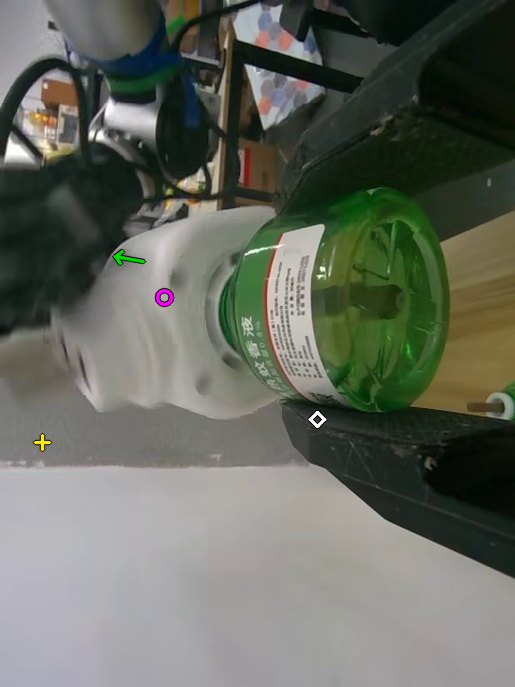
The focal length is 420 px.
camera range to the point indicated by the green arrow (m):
0.125
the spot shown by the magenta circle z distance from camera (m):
0.112
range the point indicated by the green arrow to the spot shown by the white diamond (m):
0.082
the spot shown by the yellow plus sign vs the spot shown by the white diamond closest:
spot shown by the white diamond
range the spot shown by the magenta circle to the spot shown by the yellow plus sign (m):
0.513
